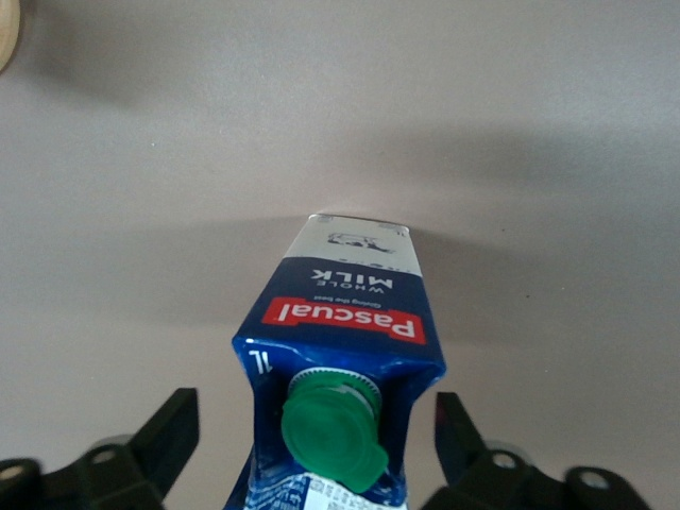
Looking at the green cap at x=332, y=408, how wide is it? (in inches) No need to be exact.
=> 1 in
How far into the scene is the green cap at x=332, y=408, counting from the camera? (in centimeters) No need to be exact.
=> 12 cm
